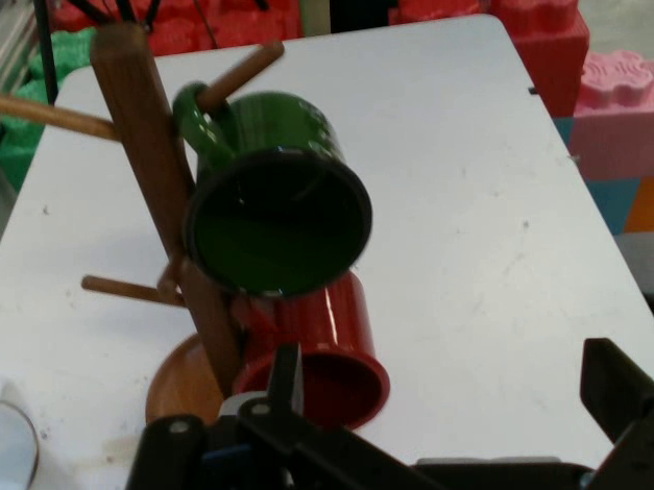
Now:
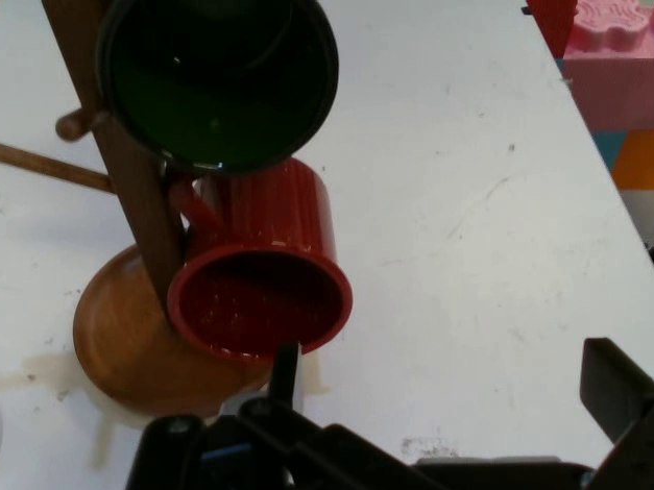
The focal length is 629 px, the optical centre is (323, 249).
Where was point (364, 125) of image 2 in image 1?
[389, 209]
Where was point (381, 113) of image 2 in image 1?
[404, 196]
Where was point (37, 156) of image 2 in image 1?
[124, 284]
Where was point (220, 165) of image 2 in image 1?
[280, 291]
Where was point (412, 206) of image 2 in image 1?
[437, 285]
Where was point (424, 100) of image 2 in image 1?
[442, 183]
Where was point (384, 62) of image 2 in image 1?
[404, 147]
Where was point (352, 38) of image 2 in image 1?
[373, 125]
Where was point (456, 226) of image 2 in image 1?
[478, 303]
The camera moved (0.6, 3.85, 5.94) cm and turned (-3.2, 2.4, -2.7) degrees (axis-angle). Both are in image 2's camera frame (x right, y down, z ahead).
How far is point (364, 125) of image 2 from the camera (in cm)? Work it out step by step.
Same point in image 1: (389, 209)
Lens distortion: small
With the camera's turn undone = (389, 209) rotated by (3.2, -2.4, 2.7) degrees = (365, 176)
Parallax in y = 176 − 125 = 51 px
Pixels from centre = 176 − 249 = -73 px
Depth = (focal length × move down − pixels from centre × move ahead) / parallax = (629 × 3.85 − (-73) × 5.94) / 51 = (2421.65 − (-433.62)) / 51 = 2855.27 / 51 = 56.0 cm
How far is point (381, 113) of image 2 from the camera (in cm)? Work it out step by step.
Same point in image 1: (404, 196)
Lens distortion: small
With the camera's turn undone = (404, 196) rotated by (3.2, -2.4, 2.7) degrees = (381, 164)
Parallax in y = 164 − 113 = 51 px
Pixels from centre = 164 − 249 = -85 px
Depth = (focal length × move down − pixels from centre × move ahead) / parallax = (629 × 3.85 − (-85) × 5.94) / 51 = (2421.65 − (-504.9)) / 51 = 2926.55 / 51 = 57.4 cm
